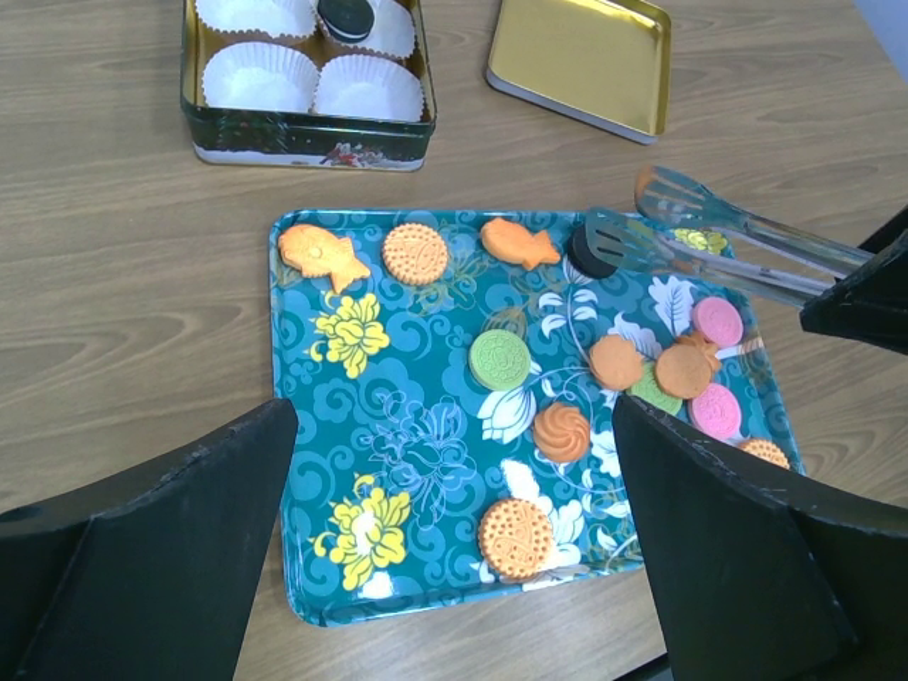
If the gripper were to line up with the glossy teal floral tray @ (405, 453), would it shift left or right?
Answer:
Left
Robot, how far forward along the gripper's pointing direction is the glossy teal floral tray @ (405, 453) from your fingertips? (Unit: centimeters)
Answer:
9.1 cm
